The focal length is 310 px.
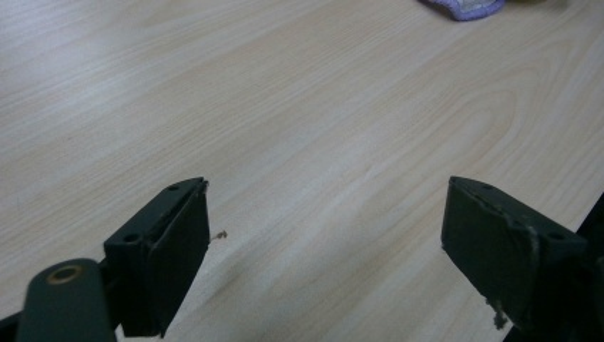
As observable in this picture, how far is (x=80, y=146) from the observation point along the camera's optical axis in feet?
0.464

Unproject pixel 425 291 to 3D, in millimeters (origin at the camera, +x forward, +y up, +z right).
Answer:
(119, -47, 48)

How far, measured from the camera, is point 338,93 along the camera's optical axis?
0.564 feet

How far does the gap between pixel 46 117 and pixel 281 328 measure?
14.8 cm

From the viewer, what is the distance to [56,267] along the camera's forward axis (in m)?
0.061

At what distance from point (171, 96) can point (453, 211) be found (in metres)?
0.143

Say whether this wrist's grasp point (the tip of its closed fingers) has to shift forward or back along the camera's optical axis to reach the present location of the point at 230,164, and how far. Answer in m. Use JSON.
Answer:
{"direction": "forward", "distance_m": 0.029}

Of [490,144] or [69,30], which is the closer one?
[490,144]

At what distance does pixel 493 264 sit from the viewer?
7.3 centimetres

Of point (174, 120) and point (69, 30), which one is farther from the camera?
point (69, 30)

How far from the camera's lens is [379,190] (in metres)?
0.142

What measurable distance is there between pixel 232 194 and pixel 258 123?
0.042 metres

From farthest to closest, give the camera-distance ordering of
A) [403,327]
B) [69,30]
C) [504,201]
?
1. [69,30]
2. [403,327]
3. [504,201]

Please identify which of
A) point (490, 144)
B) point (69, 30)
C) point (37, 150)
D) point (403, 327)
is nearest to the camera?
point (403, 327)

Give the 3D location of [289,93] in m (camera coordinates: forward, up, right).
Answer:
(0.169, 0.043, -0.007)

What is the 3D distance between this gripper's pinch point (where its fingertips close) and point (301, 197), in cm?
2.6

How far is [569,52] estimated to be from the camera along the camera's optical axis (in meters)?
0.209

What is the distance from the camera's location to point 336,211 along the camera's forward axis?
13.4 cm

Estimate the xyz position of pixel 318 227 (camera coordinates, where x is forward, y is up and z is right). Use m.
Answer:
(0.130, -0.023, 0.007)

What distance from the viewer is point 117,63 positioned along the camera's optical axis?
17.2cm

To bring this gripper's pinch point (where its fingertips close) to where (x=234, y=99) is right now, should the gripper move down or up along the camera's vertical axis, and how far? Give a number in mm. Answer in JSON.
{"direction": "up", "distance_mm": 46}

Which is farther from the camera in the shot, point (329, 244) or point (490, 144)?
point (490, 144)

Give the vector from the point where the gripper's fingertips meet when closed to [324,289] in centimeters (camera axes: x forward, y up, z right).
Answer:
(0.3, -3.7, -0.1)

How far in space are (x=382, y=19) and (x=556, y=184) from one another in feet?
0.478

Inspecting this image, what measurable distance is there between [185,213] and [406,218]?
95mm

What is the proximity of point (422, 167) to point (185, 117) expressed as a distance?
0.392 ft

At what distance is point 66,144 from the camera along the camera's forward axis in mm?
141
